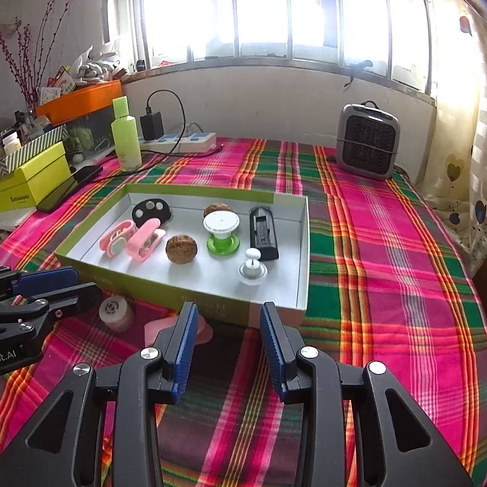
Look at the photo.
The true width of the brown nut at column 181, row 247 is 2.9 centimetres.
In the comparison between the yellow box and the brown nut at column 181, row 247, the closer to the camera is the brown nut.
